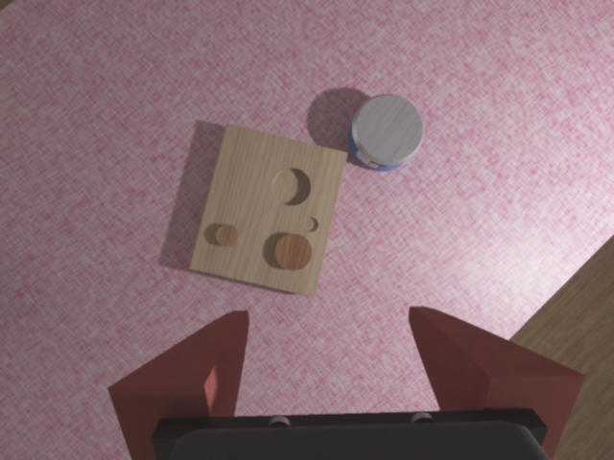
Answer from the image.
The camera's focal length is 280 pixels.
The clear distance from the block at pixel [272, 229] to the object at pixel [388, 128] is 0.9 cm.
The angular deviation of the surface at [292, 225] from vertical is 90°.
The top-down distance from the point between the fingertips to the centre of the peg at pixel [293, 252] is 3.1 cm.
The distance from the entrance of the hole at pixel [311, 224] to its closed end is 0.3 cm.
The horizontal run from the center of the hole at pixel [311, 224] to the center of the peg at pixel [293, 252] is 3.7 cm.
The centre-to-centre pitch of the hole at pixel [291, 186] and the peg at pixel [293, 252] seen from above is 7.6 cm.
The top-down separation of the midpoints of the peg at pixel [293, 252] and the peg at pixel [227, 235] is 7.6 cm.
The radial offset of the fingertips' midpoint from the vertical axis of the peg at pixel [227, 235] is 10.1 cm.
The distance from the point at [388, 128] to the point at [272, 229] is 17.5 cm.
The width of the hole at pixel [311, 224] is 1.7 cm.
